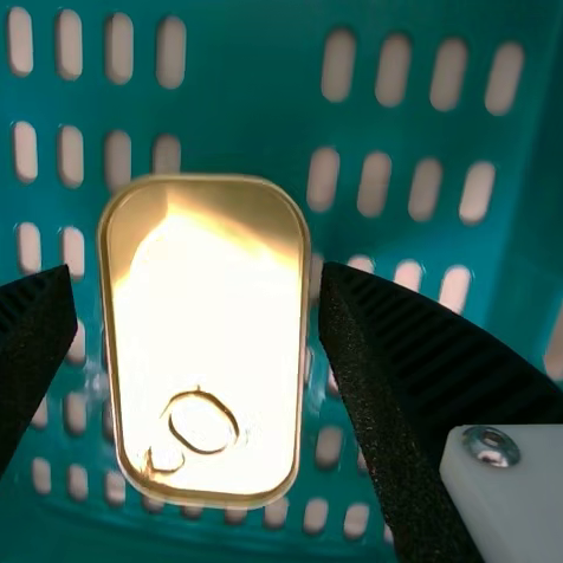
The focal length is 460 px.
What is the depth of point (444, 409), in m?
0.080
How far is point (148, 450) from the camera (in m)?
0.147
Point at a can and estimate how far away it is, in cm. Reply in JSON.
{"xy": [202, 338], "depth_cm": 13.4}
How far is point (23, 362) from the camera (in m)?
0.106
